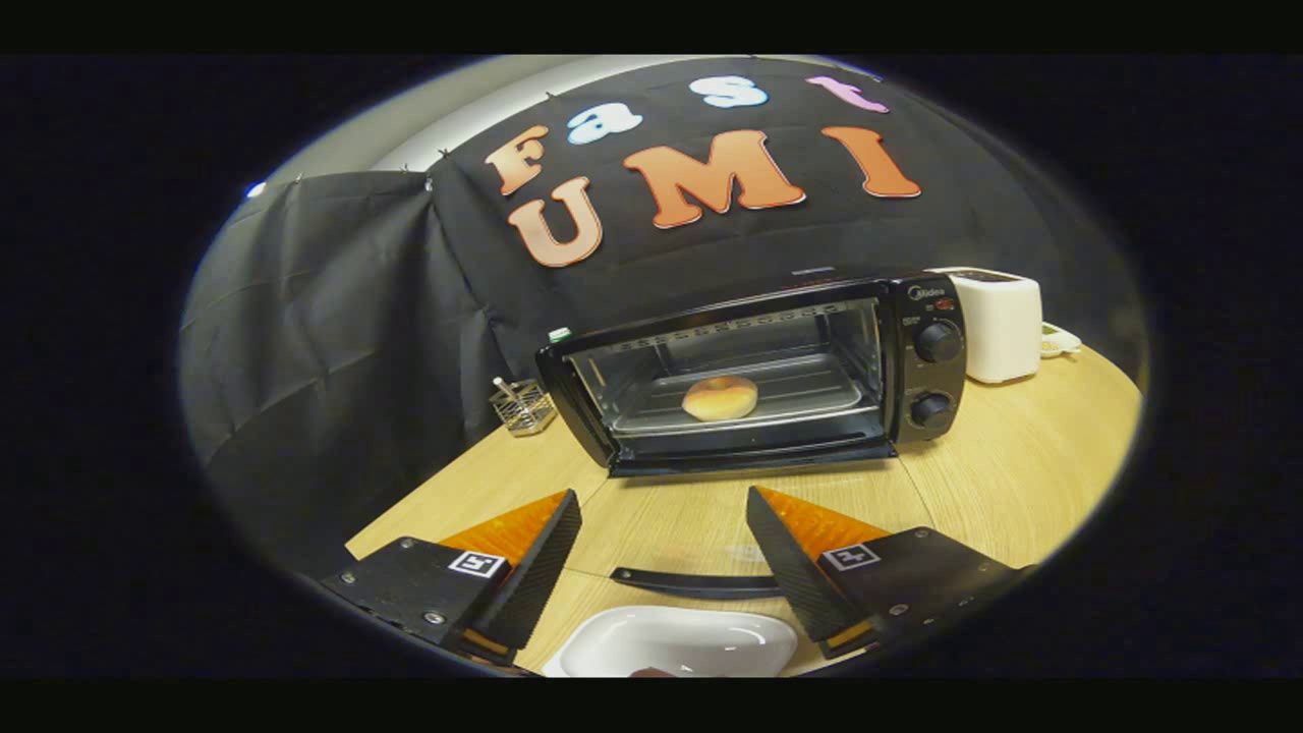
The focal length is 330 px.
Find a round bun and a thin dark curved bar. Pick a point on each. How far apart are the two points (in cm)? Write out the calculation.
Round bun: at (720, 397), depth ~ 30.1 cm
Thin dark curved bar: at (697, 583), depth ~ 18.3 cm
Offset in the image plane ~ 14.2 cm
Depth offset = 30.1 - 18.3 = 11.8 cm
Straight-line distance = sqrt(offset in the image plane**2 + depth offset**2) = sqrt(14.2**2 + 11.8**2) = 18.5 cm
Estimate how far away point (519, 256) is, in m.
0.926
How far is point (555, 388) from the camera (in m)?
0.303
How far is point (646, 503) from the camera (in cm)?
32.0
